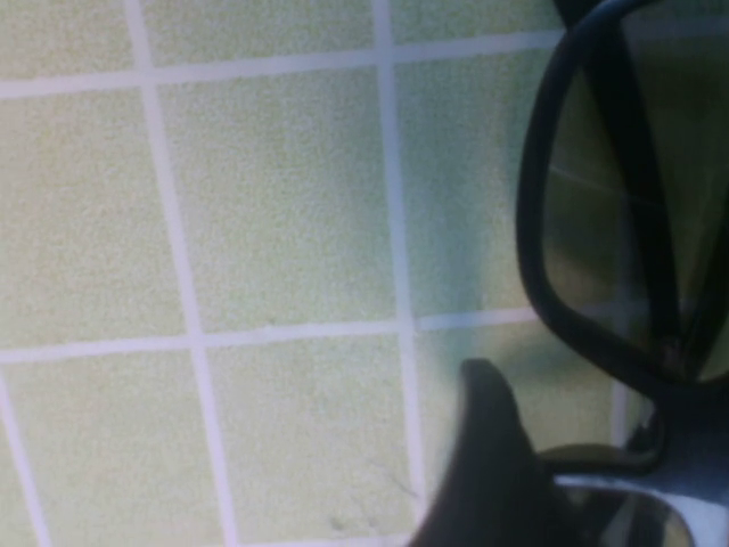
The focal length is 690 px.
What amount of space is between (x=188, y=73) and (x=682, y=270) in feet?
0.317

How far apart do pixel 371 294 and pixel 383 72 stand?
41 millimetres

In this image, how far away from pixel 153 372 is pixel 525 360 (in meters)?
0.074

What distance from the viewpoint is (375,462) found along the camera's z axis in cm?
14.4

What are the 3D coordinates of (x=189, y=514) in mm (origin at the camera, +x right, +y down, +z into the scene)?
(-37, 48, 148)

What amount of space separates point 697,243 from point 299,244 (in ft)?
0.242

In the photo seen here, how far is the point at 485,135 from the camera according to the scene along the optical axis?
0.407ft

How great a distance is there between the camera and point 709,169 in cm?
12.4

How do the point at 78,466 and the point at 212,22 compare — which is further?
the point at 78,466

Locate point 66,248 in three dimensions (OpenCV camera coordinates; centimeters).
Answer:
(-5.5, -0.7, 13.1)

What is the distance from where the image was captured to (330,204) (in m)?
0.128

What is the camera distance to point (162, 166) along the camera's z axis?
4.95 inches

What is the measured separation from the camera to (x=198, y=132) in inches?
4.88

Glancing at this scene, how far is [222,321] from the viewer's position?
13.5 centimetres

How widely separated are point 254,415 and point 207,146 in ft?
0.178

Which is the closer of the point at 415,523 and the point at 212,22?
the point at 212,22

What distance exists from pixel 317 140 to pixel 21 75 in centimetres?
5.2

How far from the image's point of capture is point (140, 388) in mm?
139

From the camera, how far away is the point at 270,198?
127 mm

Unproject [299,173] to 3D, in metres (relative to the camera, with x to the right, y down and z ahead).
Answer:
(-0.012, -0.021, 0.126)
